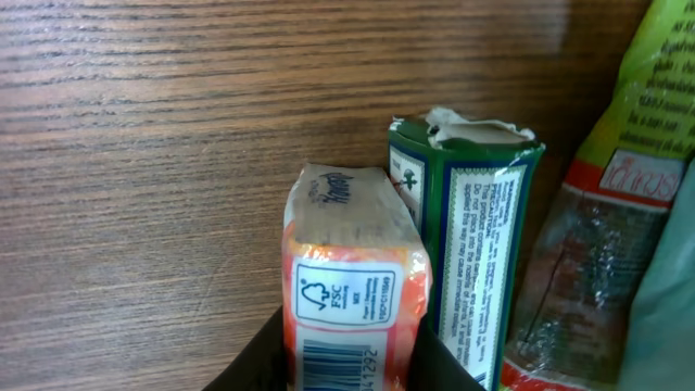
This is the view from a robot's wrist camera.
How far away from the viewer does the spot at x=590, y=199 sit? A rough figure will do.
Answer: approx. 4 inches
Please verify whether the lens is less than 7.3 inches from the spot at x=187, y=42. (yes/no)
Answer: yes
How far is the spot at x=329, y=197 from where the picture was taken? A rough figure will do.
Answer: approx. 3 inches
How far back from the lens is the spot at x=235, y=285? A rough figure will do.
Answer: approx. 5 inches
